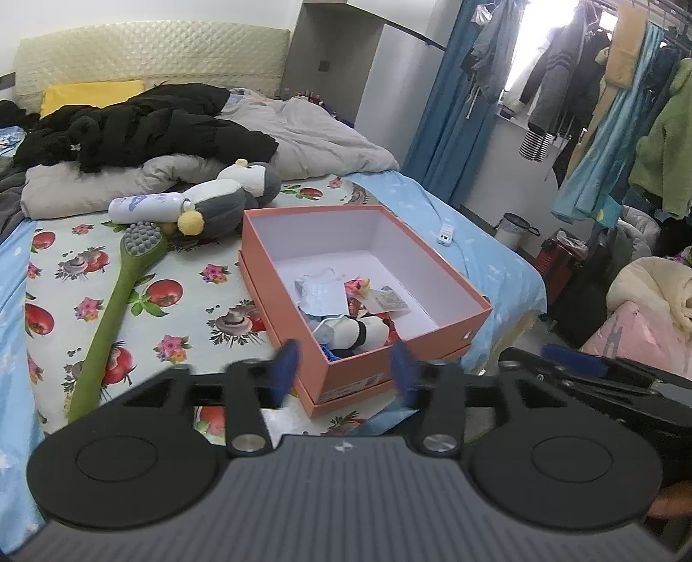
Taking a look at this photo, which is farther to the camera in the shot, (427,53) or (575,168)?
(427,53)

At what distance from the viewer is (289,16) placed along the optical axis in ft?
5.64

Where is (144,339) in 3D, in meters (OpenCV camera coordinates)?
(-0.304, 0.101, 0.417)

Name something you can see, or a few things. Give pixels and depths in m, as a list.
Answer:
- black jacket (142, 126): 0.679 m
- orange box (432, 341): 0.432 m
- white bottle (142, 205): 0.547 m
- long green brush (116, 294): 0.436 m
- grey-and-white penguin plush (220, 199): 0.591 m
- small black-and-white plush (363, 330): 0.463 m

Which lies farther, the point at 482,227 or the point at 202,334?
the point at 482,227

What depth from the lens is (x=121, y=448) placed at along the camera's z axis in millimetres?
48

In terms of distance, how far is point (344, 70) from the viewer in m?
2.05

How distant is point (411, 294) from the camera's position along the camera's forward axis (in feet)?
2.15

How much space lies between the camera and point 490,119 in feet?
6.99

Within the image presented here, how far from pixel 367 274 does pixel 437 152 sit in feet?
7.36

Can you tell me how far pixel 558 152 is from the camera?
6.084ft

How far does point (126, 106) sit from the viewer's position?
26.02 inches

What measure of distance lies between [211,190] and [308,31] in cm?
197.1

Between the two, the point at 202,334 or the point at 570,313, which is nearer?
the point at 202,334

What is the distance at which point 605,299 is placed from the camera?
50.29 inches

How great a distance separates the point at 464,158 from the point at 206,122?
85.87 inches

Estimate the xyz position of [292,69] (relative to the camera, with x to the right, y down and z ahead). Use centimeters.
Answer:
(-38.0, -144.9, 197.2)

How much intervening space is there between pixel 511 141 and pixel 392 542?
2.70 meters
